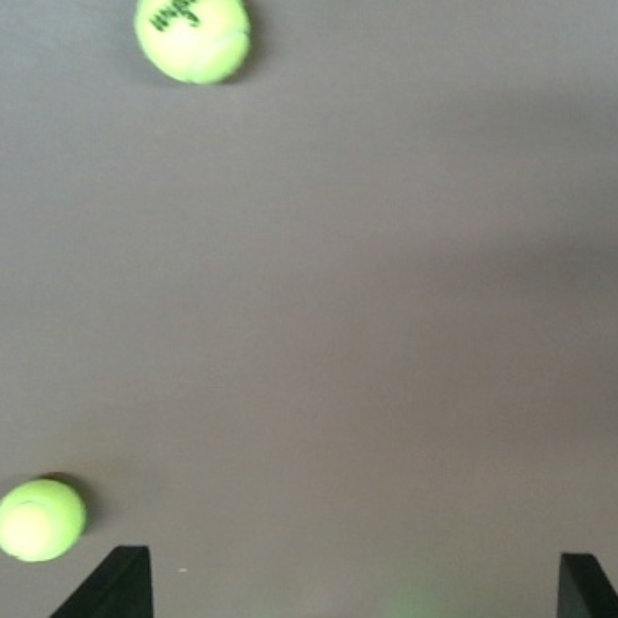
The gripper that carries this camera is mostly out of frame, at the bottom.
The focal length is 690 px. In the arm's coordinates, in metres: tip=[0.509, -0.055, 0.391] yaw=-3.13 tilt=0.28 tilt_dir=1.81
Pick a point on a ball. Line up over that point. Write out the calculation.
Ball: at (193, 27)
Spot straight below the gripper: (350, 228)
Gap right in the image ≈ -0.090 m
Gap up in the image ≈ 0.143 m
Image right, in the arm's axes = (cos(yaw), sin(yaw)) = (cos(-3.13), sin(-3.13)) = (-1.000, -0.012)
Image up, in the arm's axes = (-sin(yaw), cos(yaw)) = (0.012, -1.000)
Move = gap right × image right + gap up × image up = -0.090 × (-1.000, -0.012) + 0.143 × (0.012, -1.000) = (0.092, -0.142) m
Goal = tip + move = (0.509, -0.055) + (0.092, -0.142) = (0.601, -0.197) m
Length of the move = √(0.092² + (-0.142)²) = 0.169 m
Lined up to begin with (within 0.02 m)? 0.169 ≥ 0.02, so no
